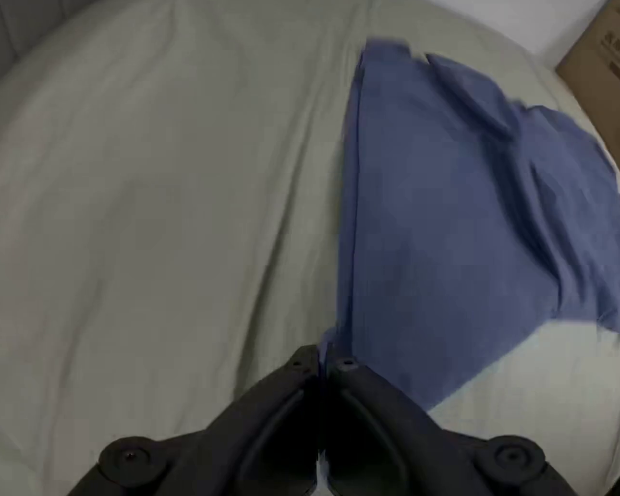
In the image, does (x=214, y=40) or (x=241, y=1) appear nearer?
(x=214, y=40)

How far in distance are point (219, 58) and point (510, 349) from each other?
37.9cm

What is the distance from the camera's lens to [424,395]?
0.144 m

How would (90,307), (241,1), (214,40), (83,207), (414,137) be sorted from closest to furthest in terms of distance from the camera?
1. (90,307)
2. (83,207)
3. (414,137)
4. (214,40)
5. (241,1)

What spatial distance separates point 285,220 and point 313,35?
275 millimetres

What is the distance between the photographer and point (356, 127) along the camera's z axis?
213mm

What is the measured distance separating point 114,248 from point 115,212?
27mm

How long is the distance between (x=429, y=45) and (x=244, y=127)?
14.23 inches

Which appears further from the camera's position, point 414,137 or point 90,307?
point 414,137

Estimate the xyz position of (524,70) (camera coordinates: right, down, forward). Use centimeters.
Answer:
(52.4, -43.1, 43.1)

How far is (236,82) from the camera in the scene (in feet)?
0.720

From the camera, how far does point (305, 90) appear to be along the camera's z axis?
0.746ft

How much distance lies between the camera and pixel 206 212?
0.545ft

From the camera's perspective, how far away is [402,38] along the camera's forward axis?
32.2cm

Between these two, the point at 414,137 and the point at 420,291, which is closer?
the point at 420,291

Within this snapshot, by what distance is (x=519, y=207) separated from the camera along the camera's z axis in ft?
0.674

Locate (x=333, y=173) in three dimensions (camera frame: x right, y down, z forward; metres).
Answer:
(0.017, -0.054, 0.194)

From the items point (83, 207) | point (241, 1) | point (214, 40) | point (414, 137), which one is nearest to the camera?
point (83, 207)

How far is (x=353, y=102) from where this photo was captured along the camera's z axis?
22.7cm

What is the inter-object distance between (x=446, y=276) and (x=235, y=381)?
0.148 metres

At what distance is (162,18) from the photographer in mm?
270

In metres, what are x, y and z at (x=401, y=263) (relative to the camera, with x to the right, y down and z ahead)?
(0.059, 0.010, 0.170)

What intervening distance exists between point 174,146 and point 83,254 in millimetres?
103
